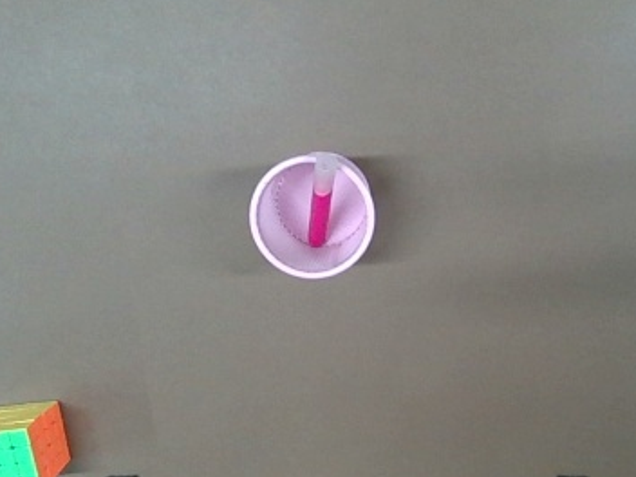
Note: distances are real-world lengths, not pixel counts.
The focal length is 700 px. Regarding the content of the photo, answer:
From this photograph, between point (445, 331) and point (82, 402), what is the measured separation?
0.336m

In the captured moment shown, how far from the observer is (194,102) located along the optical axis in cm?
60.0

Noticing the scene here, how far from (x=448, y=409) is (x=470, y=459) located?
0.055 m

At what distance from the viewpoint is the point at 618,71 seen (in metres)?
0.565

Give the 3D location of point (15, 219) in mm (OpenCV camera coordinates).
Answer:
(-258, -16, 631)

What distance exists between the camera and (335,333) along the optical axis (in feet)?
2.055

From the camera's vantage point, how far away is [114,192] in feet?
2.034

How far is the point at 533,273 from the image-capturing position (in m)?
0.601

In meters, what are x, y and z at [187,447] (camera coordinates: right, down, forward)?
(-0.120, 0.193, 0.659)

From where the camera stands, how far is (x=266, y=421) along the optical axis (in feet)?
2.124

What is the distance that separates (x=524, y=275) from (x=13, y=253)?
447 mm

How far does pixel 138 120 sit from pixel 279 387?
263 mm

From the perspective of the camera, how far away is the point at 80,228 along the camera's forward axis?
24.75 inches

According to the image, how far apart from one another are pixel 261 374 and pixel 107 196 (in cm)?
20.5

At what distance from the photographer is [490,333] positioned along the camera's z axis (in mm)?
614

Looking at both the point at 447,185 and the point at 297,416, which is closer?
the point at 447,185

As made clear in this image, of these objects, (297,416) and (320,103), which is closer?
(320,103)

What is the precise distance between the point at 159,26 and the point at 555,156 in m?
0.346

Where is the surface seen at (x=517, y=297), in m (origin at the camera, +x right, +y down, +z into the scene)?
(0.177, 0.052, 0.606)

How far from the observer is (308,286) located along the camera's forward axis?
62.1cm
